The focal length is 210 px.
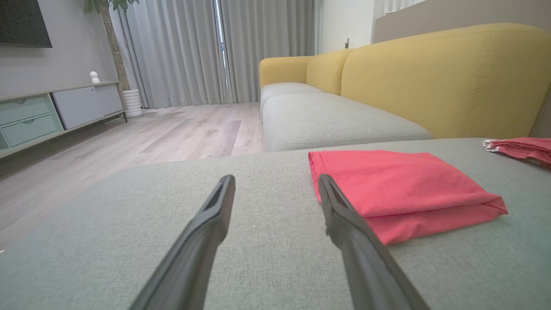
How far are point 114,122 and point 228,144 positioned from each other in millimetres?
2000

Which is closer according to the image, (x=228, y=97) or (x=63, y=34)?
(x=63, y=34)

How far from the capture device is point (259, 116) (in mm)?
2579

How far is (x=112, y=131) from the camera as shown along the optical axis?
2.22 meters

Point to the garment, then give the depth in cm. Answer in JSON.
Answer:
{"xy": [400, 190], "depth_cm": 24.6}

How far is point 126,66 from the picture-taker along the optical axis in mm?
3231

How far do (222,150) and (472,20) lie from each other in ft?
5.03

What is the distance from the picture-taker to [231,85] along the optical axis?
354.6cm

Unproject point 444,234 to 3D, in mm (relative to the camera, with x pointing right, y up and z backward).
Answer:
(188, -79, -228)

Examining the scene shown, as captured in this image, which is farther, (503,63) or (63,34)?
(63,34)

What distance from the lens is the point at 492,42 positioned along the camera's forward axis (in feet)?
1.88

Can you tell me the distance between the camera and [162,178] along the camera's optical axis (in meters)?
0.39

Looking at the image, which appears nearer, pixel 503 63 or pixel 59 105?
pixel 503 63

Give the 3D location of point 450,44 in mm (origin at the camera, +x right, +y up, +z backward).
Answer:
(596, 407, -684)

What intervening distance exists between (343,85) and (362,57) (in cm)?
31.0

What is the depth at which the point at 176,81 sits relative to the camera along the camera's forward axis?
3454 mm

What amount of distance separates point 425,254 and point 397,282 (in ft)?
0.68

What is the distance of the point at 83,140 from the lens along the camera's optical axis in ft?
6.43
